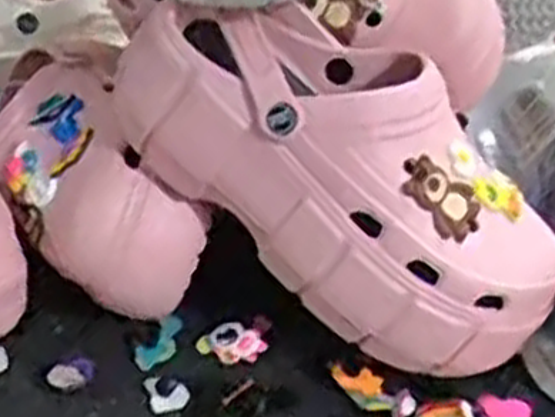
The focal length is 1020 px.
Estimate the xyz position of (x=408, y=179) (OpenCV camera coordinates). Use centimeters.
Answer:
(6.4, -1.4, 49.6)

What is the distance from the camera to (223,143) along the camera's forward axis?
0.511 metres

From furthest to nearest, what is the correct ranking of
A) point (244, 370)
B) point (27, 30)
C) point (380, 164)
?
1. point (27, 30)
2. point (244, 370)
3. point (380, 164)

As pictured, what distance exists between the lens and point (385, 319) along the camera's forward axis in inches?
20.02

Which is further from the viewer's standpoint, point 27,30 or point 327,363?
point 27,30

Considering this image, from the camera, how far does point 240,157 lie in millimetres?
510

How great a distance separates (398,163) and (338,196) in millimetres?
34

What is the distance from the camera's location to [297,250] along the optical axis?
1.687 feet

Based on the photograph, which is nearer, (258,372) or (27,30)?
(258,372)

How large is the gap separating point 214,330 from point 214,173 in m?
0.104

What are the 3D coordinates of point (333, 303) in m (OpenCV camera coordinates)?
(0.028, 0.048, 0.514)

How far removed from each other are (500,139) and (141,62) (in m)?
0.247

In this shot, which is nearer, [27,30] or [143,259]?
[143,259]

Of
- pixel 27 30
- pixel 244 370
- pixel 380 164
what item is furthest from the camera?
pixel 27 30

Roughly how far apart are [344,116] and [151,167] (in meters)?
0.110

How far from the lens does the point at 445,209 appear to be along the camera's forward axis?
503 millimetres

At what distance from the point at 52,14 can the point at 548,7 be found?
367 mm

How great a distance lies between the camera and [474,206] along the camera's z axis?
1.687 feet

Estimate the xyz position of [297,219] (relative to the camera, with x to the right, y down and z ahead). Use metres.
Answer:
(0.010, 0.005, 0.510)

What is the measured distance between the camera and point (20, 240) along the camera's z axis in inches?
22.84

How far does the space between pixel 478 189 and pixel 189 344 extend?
183 millimetres

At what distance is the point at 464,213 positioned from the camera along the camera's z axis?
0.505m

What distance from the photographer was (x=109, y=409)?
1.760 feet
